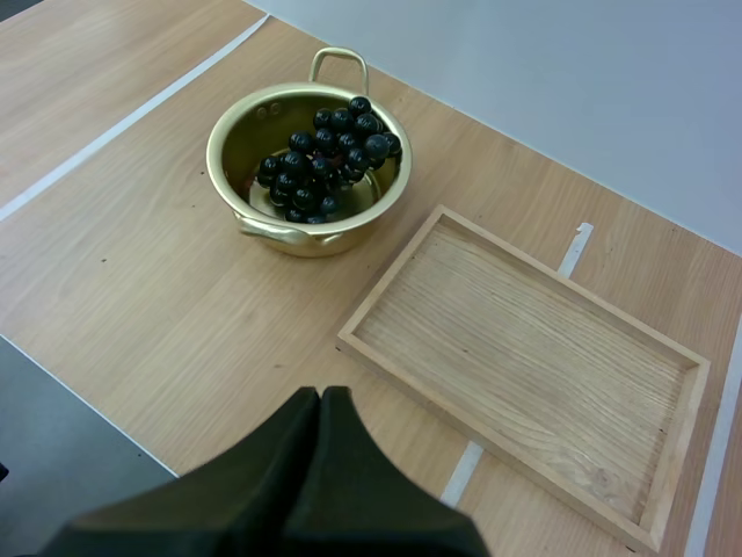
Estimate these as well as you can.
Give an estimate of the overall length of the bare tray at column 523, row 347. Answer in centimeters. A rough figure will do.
26
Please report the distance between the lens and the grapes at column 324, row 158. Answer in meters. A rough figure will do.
0.39
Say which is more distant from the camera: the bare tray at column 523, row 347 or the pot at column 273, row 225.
bare tray
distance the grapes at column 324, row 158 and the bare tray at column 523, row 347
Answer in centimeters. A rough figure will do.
23
